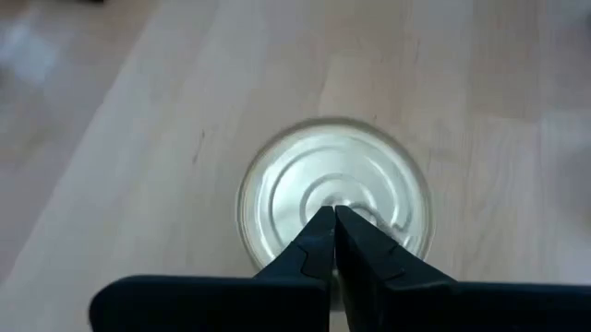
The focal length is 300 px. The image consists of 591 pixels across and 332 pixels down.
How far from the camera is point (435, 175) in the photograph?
18.3 centimetres

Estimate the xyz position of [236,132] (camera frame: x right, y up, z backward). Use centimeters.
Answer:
(-3.9, 2.4, -19.1)

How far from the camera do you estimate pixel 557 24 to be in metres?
0.226

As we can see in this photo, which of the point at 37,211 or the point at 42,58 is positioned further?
the point at 42,58

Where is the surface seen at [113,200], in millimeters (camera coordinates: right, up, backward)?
(-107, -18, -172)

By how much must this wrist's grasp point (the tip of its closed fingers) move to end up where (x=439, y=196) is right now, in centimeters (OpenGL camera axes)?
(7.4, 0.3, -6.9)

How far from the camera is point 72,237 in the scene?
16.4 centimetres

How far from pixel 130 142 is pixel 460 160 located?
0.677 feet

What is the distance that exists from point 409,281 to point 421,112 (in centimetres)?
16.4

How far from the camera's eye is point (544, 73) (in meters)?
0.211

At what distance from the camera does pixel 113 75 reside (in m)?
0.202

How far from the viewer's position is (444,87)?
205mm

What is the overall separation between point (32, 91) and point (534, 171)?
327 millimetres

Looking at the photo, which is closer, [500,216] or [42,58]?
[500,216]

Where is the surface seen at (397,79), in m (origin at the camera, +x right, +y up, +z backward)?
(0.069, 0.062, -0.207)

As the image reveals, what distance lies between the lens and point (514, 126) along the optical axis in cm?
19.6

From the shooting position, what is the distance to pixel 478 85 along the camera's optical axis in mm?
206

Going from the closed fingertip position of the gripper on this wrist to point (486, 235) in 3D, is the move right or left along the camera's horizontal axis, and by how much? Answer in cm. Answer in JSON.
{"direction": "right", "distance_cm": 9.9}

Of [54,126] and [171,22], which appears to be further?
[171,22]

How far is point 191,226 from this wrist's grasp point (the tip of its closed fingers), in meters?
0.094

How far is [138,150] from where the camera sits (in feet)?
0.602

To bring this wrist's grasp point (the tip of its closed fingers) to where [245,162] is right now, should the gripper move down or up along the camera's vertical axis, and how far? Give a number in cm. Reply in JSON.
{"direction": "up", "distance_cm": 2.3}

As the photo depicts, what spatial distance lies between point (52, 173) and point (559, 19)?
36.9 cm

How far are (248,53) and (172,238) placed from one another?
13.5cm

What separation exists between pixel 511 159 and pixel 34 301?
28.3cm
